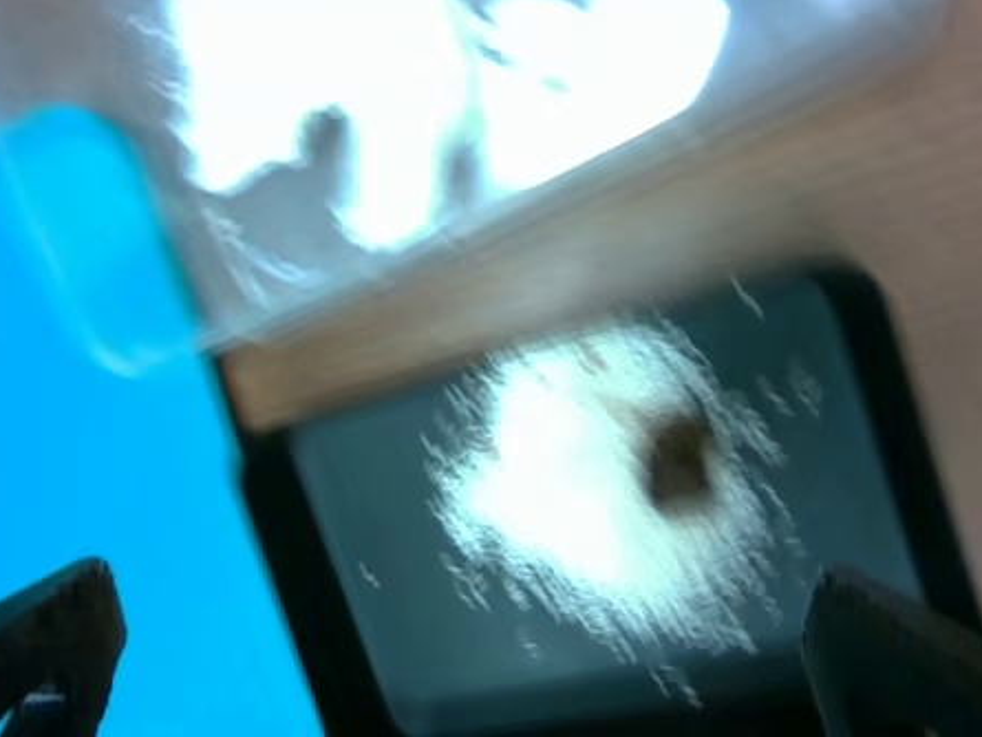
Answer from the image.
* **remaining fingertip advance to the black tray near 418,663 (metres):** 0.18
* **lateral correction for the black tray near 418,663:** left
